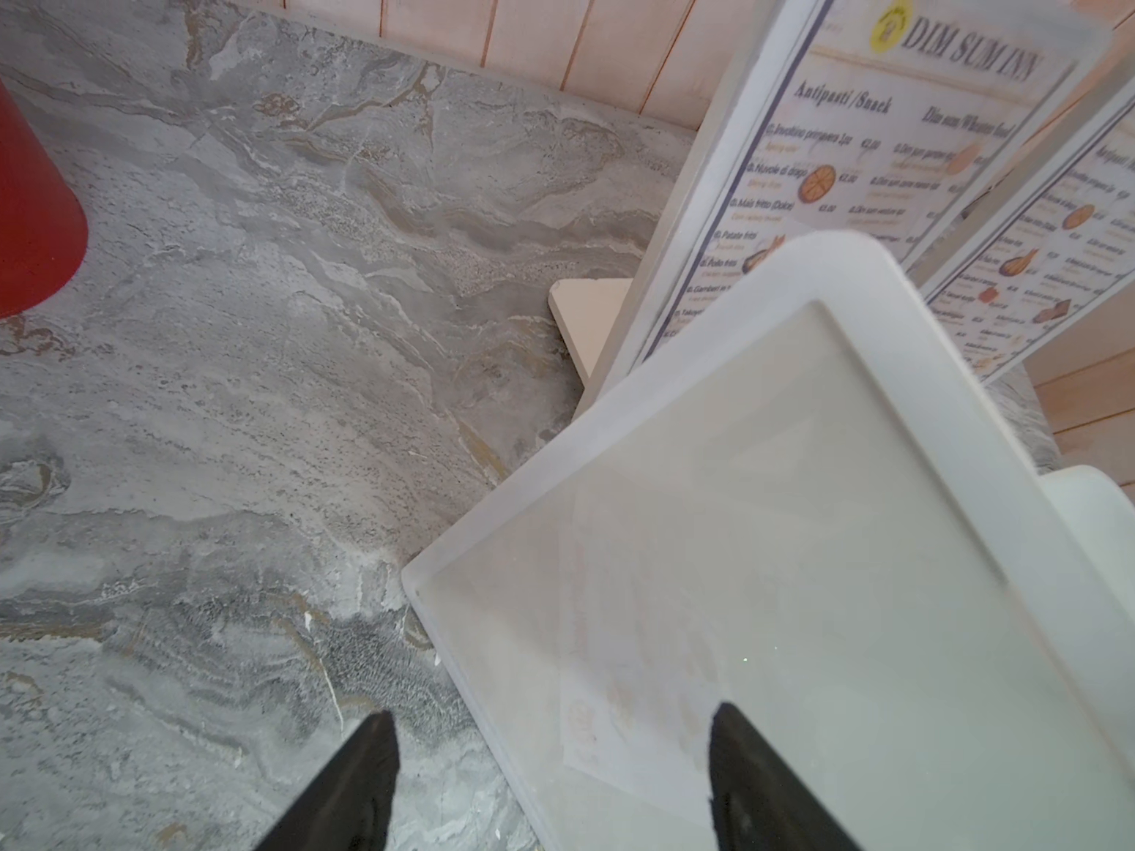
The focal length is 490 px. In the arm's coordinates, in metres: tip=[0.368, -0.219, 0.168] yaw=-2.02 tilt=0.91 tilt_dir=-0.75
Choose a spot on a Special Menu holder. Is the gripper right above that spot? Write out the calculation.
Special Menu holder: pixel (1118, 203)
Where the gripper would land: (435, 689)
Error right in the picture ≈ 0.335 m
Error up in the picture ≈ 0.234 m
Picture right, in the arm's axes = (cos(yaw), sin(yaw)) = (cos(-2.02), sin(-2.02)) = (-0.434, -0.901)
Picture up, in the arm's axes = (-sin(yaw), cos(yaw)) = (0.901, -0.434)
Move = error right × picture right + error up × picture up = 0.335 × (-0.434, -0.901) + 0.234 × (0.901, -0.434) = (0.065, -0.403) m
Goal = tip + move = (0.368, -0.219) + (0.065, -0.403) = (0.433, -0.622) m
Length of the move = √(0.065² + (-0.403)²) = 0.408 m
Lined up (within 0.02 m)? 0.408 ≥ 0.02, so no
